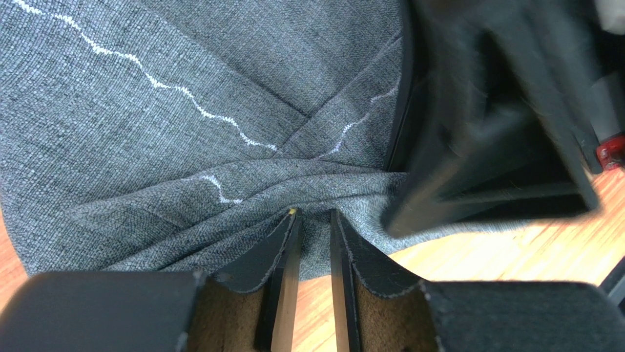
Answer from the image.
Input: What's the distance from my viewpoint to the surface at 82,265 in centimeters? Just the number.
Output: 12.7
Input: Is the camera closer to the surface at 360,96 than to the surface at 39,138? True or false?
Output: false
Input: Work out whether the surface at 32,137 or the surface at 375,219 is the more distant one.
Output: surface at 375,219
Input: How far is the surface at 454,179 from me, looking through this camera in centimeters? Just the number.
Output: 11.2
